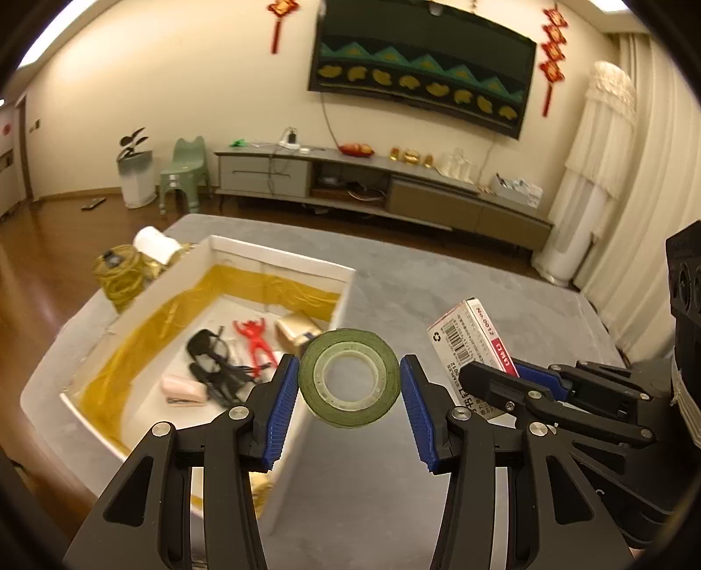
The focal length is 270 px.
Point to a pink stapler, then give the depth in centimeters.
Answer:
(184,391), 25.7 centimeters

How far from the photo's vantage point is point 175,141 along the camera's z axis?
1630mm

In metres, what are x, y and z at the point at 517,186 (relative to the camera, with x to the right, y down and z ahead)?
(1.223, -0.727, 1.622)

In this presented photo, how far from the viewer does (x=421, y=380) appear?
9.7cm

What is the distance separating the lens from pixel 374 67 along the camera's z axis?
4.094 feet

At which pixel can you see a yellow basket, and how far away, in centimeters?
(118, 272), 29.8 centimeters

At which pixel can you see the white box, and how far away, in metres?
(281, 259), 0.349 metres

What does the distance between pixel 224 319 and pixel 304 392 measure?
0.335 m

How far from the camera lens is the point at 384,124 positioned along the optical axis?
156.9cm

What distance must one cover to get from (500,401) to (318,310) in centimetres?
30.7

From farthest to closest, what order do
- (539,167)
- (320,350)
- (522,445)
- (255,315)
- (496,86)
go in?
(539,167)
(496,86)
(255,315)
(320,350)
(522,445)

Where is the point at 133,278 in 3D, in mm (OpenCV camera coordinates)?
(-341, -13, 326)

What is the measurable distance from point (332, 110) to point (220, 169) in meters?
0.830

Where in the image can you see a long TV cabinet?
(395,184)

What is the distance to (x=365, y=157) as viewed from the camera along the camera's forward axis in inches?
63.13

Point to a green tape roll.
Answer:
(350,378)

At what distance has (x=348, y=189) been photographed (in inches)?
65.51

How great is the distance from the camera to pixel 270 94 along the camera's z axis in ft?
4.774

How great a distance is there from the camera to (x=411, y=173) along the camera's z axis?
1.454 meters

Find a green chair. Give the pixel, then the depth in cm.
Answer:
[184,171], 149.4 cm

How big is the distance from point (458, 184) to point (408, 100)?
62.0 cm

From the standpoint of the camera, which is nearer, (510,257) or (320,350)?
(320,350)

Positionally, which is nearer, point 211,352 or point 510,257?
point 211,352
